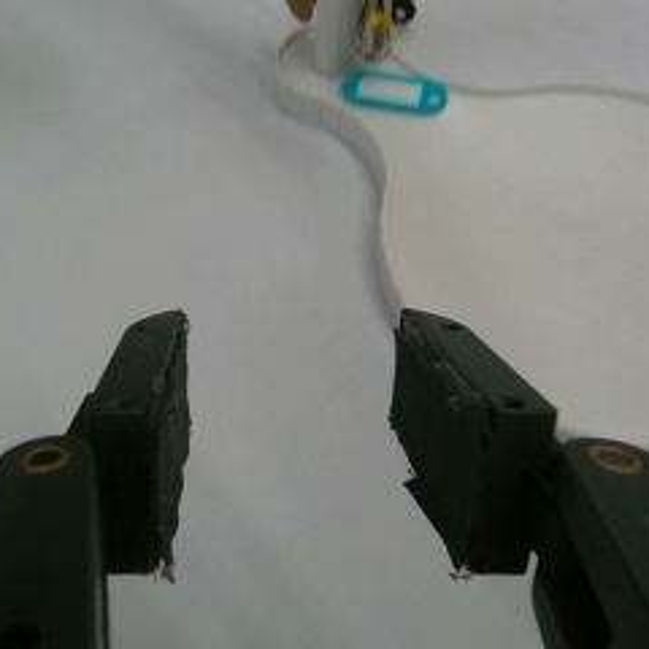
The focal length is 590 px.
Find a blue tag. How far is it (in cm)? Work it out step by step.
Location: (404, 93)
Edges: (345, 84), (444, 99)
Apparent span = sqrt((444 - 345)^2 + (99 - 84)^2) = 100 px
Real span: about 4.5 cm
Depth = focal length * real span / apparent span = 590 * 4.5 / 100 = 26.6 cm
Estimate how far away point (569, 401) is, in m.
0.196
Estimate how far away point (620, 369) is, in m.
0.200
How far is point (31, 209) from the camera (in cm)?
26.9
